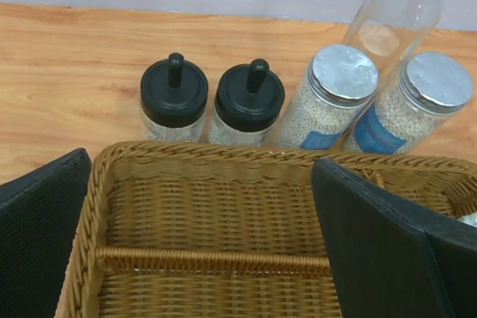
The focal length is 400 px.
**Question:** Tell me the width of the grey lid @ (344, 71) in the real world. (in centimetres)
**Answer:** 5.5

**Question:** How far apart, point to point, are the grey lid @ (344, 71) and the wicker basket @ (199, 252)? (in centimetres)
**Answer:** 19.2

